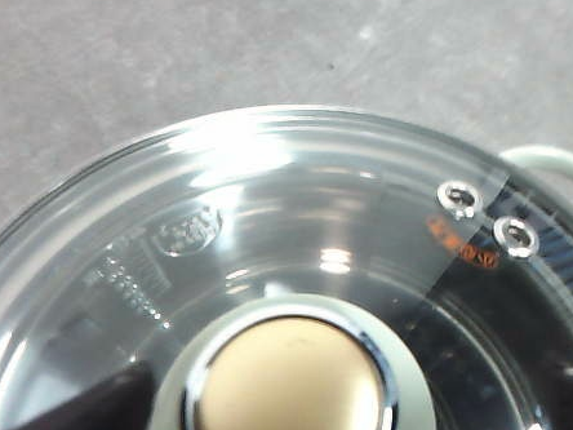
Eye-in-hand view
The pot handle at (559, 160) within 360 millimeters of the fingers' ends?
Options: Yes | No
Yes
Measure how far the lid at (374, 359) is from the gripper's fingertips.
8 millimeters
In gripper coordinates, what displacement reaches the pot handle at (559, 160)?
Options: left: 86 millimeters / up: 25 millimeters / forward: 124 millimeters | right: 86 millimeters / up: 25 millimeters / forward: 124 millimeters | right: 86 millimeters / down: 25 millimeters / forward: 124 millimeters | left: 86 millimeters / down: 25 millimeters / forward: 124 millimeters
right: 86 millimeters / up: 25 millimeters / forward: 124 millimeters
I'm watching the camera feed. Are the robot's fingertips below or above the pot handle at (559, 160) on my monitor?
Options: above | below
below
